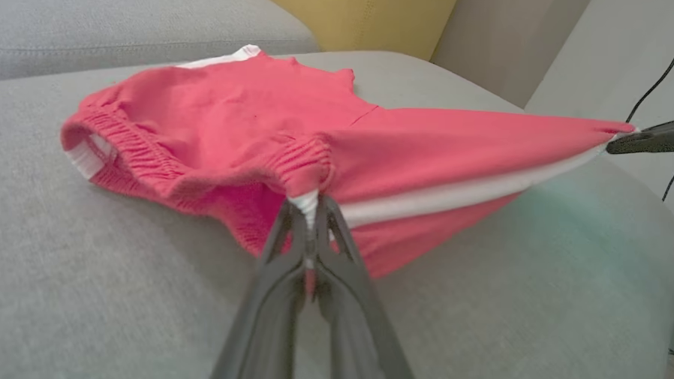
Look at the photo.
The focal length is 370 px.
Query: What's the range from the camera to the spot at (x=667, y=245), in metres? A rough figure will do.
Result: Estimated at 0.40 metres.
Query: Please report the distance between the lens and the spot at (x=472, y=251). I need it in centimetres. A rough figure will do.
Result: About 27 centimetres.
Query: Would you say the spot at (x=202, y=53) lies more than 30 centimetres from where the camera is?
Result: Yes
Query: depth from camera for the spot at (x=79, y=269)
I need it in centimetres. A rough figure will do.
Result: The depth is 16 centimetres.
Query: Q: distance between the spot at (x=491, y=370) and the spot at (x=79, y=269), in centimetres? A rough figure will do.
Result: About 22 centimetres apart.
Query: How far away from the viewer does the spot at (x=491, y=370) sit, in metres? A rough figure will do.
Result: About 0.21 metres.
